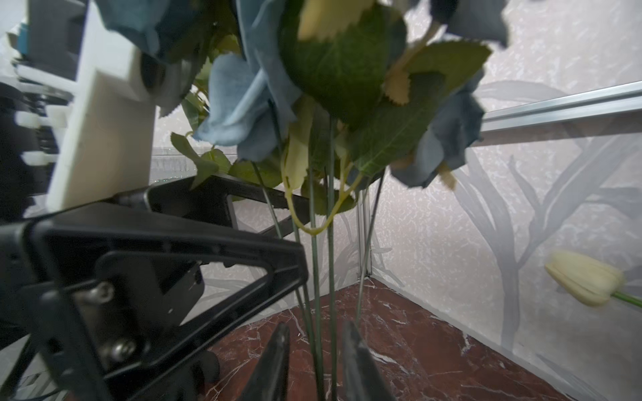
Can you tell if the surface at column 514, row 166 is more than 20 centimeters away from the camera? Yes
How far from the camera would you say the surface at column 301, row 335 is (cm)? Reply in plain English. 48.5 centimeters or so.
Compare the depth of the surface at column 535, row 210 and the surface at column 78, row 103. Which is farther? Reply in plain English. Looks like the surface at column 535, row 210.
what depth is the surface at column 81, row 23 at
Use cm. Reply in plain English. Roughly 8.8 centimeters from the viewpoint.
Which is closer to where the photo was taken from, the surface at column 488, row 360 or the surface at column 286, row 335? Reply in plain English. The surface at column 286, row 335, I think.
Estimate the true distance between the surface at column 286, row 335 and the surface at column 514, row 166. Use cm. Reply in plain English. Just about 48.0 centimeters.
